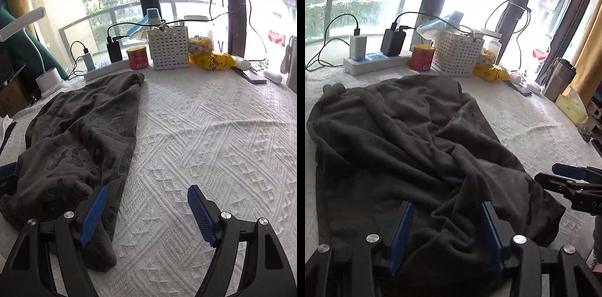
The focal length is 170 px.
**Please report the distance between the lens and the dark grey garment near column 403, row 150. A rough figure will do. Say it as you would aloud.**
Seven inches

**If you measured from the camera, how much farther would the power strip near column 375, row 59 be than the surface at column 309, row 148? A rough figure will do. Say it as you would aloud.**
Seven inches

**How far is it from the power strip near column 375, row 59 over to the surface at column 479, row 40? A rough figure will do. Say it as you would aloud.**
Ten inches

